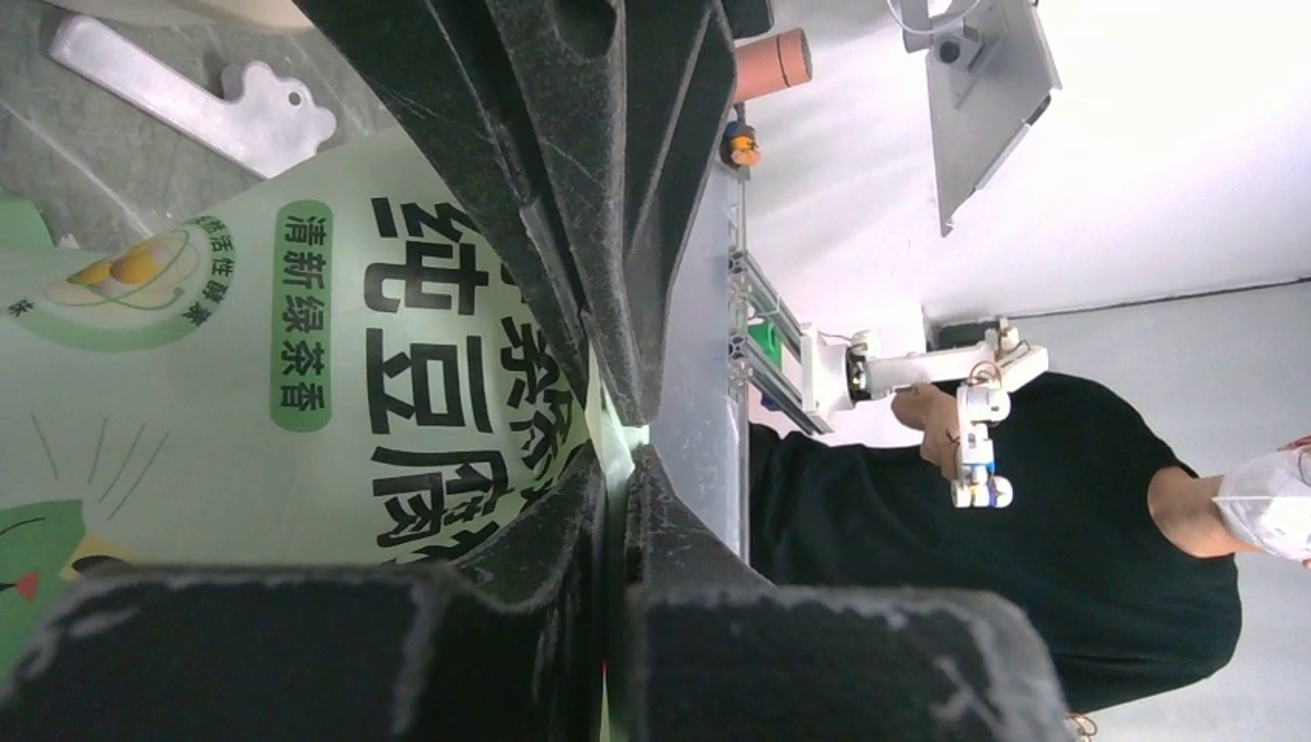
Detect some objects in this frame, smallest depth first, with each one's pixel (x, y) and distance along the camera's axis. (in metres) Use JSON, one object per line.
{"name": "gray metal panel", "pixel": [979, 116], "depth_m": 0.742}
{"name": "green plastic object", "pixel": [766, 334], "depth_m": 0.932}

